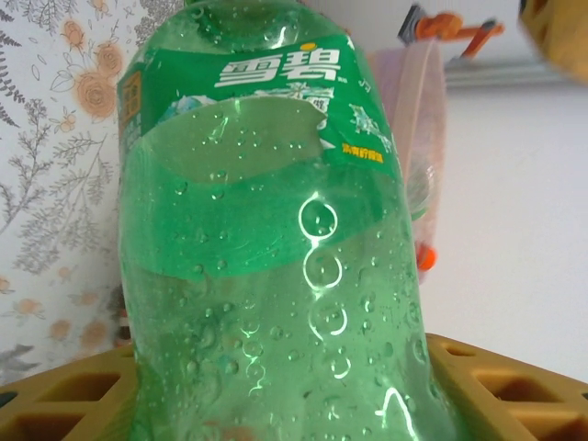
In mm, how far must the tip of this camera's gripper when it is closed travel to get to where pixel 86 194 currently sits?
353

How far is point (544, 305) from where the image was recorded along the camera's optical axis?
576 millimetres

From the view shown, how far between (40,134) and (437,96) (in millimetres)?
461

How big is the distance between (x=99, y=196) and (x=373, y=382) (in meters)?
0.396

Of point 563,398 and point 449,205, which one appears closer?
point 563,398

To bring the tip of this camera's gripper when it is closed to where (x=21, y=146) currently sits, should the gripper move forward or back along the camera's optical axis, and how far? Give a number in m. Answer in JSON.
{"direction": "forward", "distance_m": 0.219}

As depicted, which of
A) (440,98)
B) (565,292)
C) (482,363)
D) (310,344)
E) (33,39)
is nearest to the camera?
(310,344)

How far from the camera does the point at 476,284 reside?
62.5 cm

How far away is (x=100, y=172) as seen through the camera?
37.9cm

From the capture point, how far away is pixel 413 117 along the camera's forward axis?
1.021 ft

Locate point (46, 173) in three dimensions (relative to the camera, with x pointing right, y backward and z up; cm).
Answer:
(-23.0, -33.2, 4.3)

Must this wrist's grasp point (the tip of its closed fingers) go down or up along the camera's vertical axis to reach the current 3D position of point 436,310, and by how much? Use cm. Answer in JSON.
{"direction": "down", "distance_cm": 12.4}

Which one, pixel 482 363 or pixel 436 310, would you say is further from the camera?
pixel 436 310

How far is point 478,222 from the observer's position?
2.189 ft

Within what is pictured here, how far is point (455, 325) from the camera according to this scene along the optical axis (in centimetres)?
60.9

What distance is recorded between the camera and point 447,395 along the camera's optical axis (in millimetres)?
69

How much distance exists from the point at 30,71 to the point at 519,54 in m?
0.779

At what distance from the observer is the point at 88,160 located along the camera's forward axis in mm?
366

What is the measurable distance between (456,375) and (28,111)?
15.02 inches

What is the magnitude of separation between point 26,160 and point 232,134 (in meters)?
0.344

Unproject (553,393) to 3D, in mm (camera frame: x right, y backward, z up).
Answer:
(45, -62, -30)

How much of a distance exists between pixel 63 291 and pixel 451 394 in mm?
391

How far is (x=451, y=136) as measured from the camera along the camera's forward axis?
757mm

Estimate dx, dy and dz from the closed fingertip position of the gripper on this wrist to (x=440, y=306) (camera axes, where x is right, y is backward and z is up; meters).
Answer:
(0.254, -0.537, -0.118)

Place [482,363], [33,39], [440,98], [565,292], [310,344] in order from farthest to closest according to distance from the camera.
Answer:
[565,292]
[440,98]
[33,39]
[482,363]
[310,344]

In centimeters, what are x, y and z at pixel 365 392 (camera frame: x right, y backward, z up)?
(1.0, -5.4, -2.6)

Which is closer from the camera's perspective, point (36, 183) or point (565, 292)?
point (36, 183)
